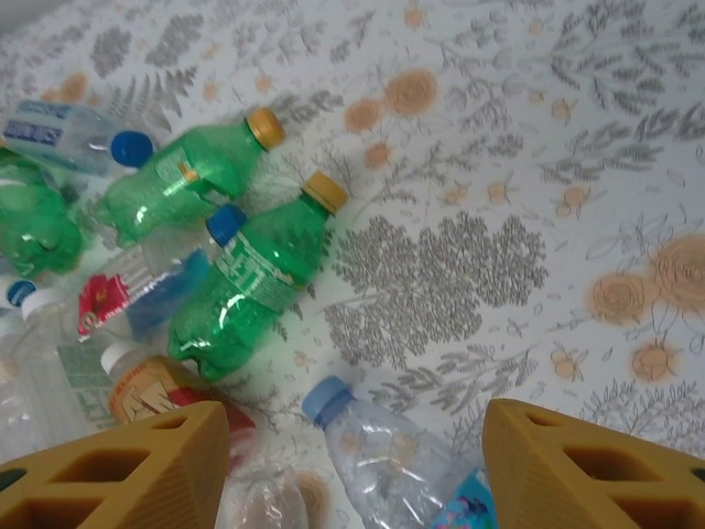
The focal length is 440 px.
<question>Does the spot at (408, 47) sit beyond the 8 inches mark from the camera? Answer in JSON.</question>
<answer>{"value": true}</answer>
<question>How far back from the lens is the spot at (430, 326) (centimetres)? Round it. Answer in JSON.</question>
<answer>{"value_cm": 29}</answer>
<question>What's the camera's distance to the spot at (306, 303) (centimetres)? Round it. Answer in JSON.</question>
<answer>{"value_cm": 32}</answer>
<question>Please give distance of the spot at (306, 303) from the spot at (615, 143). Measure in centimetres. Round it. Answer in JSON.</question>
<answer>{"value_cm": 23}</answer>
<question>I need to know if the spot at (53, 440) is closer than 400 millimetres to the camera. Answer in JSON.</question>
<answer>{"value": true}</answer>
